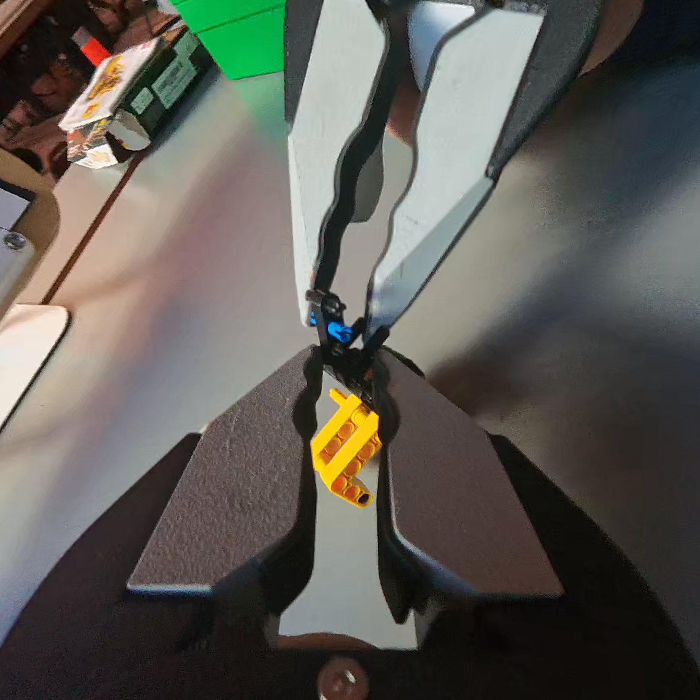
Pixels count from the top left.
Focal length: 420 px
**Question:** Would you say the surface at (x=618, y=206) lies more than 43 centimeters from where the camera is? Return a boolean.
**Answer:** False

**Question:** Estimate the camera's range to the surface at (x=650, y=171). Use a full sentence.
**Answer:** The surface at (x=650, y=171) is at a depth of 20.8 centimeters.

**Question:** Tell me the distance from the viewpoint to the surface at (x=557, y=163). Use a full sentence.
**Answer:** From where the picture was taken, the surface at (x=557, y=163) is about 23.5 centimeters away.

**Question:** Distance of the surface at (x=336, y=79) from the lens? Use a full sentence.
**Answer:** Measured from the camera, the surface at (x=336, y=79) is 14.3 centimeters away.

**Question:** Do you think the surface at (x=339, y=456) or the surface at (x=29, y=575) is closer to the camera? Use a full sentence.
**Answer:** Comparing the surface at (x=339, y=456) and the surface at (x=29, y=575), the smaller distance from the camera belongs to the surface at (x=339, y=456).

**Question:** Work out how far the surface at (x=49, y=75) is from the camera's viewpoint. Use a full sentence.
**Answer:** Measured from the camera, the surface at (x=49, y=75) is 361.5 centimeters away.

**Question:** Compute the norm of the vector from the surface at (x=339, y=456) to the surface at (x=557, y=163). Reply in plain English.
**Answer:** Straight-line distance, the surface at (x=339, y=456) to the surface at (x=557, y=163): 19.6 centimeters.

